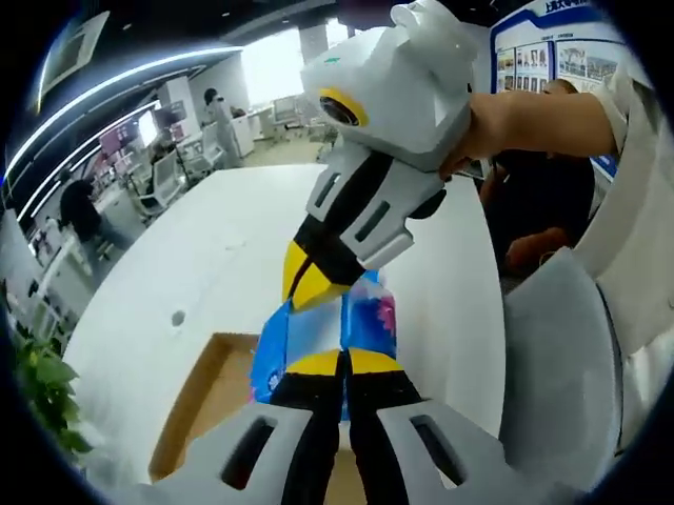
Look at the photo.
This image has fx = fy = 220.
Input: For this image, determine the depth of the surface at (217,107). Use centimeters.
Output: 229.2 cm
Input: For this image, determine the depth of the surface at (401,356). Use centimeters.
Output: 28.5 cm
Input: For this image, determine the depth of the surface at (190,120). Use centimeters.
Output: 410.7 cm
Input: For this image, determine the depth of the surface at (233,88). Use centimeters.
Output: 383.1 cm
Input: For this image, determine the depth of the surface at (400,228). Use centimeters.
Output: 11.3 cm
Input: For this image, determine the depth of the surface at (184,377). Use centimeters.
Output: 26.3 cm
